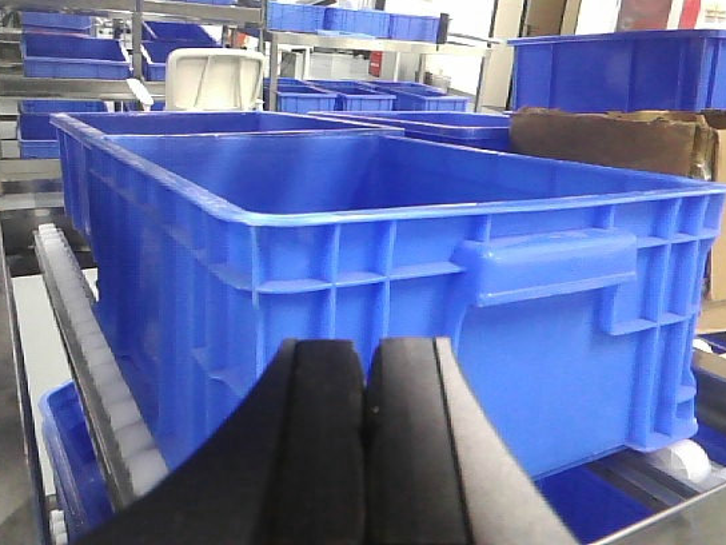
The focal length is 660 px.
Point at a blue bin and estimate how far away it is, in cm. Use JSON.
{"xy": [382, 251], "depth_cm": 28.1}
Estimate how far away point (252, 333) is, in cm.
26.6
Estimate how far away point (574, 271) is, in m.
0.326
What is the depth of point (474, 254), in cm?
29.9
